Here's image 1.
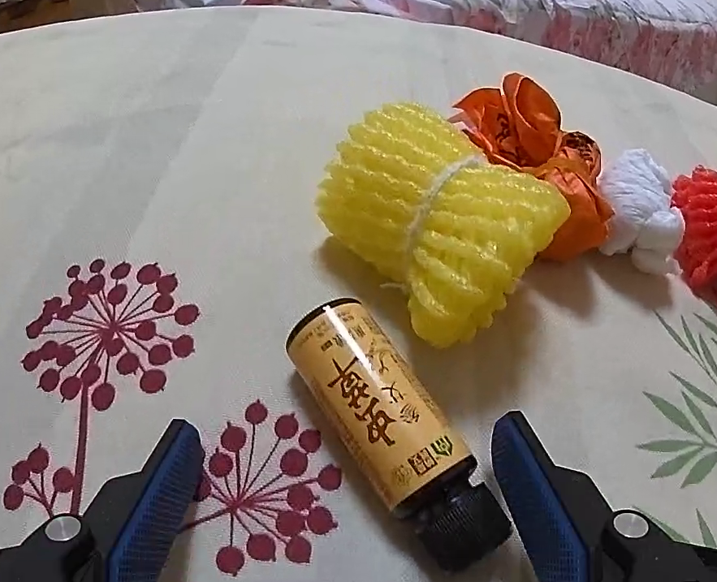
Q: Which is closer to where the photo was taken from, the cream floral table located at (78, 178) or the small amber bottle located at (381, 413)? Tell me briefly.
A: The small amber bottle is closer to the camera.
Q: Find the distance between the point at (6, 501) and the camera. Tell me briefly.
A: I'd estimate 9.8cm.
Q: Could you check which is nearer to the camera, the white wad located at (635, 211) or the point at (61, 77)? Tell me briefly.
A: The nearer one is the white wad located at (635, 211).
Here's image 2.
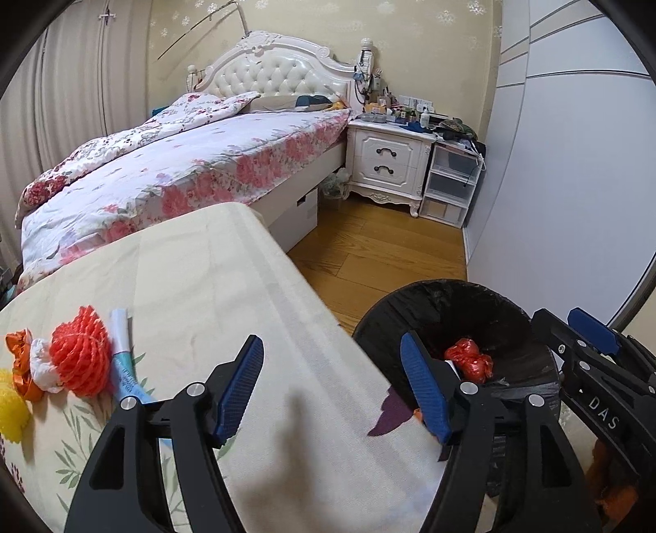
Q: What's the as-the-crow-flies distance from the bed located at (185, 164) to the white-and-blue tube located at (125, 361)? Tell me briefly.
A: Estimated: 58.7cm.
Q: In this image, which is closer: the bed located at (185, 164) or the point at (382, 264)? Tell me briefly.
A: Pretty sure it's the bed located at (185, 164).
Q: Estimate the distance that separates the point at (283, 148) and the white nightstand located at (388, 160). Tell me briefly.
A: About 80.3cm.
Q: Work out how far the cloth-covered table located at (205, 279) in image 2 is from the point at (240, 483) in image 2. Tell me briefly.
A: About 16.4cm, straight-line.
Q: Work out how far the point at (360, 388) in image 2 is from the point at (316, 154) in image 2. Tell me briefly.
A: About 114.5cm.
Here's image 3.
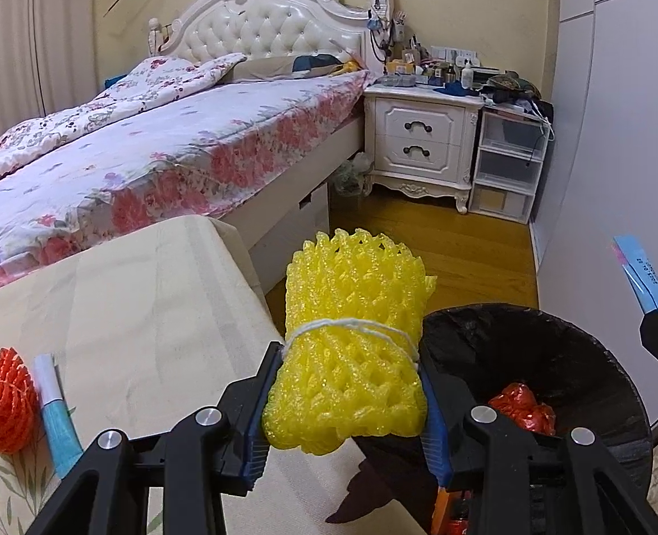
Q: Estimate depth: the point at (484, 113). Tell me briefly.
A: The camera is 128.0cm from the point at (484, 113).
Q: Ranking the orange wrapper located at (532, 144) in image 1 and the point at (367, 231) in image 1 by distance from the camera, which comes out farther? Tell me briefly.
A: The orange wrapper located at (532, 144) in image 1 lies farther out.
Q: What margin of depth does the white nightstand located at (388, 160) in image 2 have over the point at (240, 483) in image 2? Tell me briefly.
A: Depth difference is 131.1cm.
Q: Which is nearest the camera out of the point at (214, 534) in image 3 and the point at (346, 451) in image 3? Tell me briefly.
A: The point at (214, 534) in image 3 sits closer.
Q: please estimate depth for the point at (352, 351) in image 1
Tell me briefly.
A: Somewhere near 11.4cm.
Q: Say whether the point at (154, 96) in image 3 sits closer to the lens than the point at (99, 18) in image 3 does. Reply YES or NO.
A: YES
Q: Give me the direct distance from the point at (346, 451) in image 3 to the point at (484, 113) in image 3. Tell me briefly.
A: Roughly 151.6cm in a straight line.
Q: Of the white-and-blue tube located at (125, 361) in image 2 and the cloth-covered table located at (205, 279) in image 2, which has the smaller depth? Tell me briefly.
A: It looks like the white-and-blue tube is nearer.
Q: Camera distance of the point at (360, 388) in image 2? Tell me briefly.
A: About 14.0cm.
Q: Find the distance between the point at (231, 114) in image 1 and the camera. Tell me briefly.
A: Roughly 20.7cm from the viewpoint.
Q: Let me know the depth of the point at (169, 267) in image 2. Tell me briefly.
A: Close to 20.9cm.
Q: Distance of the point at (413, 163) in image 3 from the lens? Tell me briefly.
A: It's about 152.4cm away.
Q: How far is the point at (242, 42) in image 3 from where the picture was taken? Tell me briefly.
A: Depth: 178.9cm.
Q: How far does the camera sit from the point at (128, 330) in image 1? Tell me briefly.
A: Roughly 13.6cm from the viewpoint.
